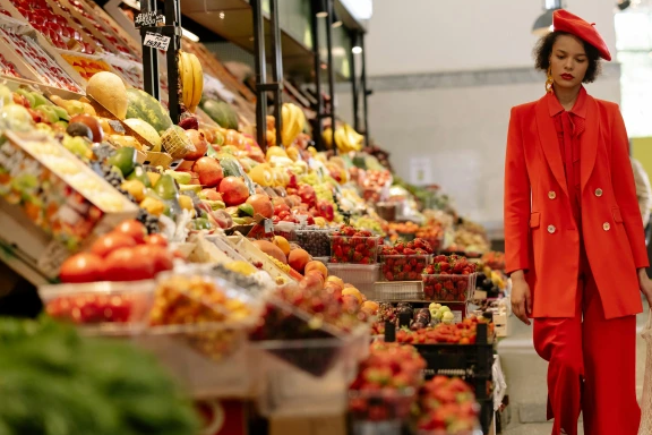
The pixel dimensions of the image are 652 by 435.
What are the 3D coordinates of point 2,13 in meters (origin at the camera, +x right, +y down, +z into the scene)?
(-1.53, -0.97, 4.66)

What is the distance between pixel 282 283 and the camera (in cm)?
346

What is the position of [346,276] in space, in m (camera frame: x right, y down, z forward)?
(0.09, 0.27, 4.33)

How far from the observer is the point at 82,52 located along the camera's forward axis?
5042mm

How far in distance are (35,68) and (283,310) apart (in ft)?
8.71

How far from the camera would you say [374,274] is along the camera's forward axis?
4.29 metres

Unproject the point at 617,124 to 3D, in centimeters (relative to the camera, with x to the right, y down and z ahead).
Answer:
(109, -35, 362)

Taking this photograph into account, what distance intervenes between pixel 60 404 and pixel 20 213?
3.34 ft

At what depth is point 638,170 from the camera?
7.42m

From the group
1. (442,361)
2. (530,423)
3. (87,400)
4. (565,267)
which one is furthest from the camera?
(530,423)

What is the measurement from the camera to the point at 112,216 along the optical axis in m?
2.31

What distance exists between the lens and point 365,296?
4.28 metres

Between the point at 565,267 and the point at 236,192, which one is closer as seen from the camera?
the point at 565,267

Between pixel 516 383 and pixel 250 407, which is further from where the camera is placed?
pixel 516 383

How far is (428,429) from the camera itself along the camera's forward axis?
1964 millimetres

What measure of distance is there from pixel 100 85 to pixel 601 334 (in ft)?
7.66

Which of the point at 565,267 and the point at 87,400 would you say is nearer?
the point at 87,400

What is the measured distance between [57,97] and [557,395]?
2265 mm

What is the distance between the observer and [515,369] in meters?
7.06

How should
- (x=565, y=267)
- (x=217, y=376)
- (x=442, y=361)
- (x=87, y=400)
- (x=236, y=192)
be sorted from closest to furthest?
(x=87, y=400)
(x=217, y=376)
(x=442, y=361)
(x=565, y=267)
(x=236, y=192)

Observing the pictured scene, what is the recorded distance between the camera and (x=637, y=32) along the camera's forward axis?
1587 centimetres

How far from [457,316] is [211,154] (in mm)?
1807

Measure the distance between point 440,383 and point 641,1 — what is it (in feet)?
50.1
